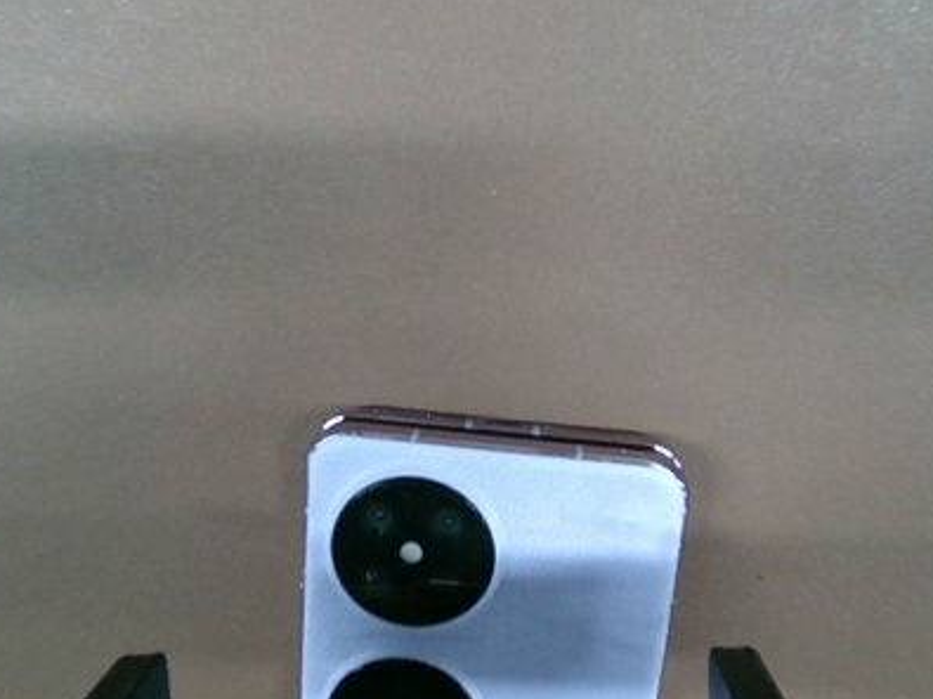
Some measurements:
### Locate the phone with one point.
(490, 626)

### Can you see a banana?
No

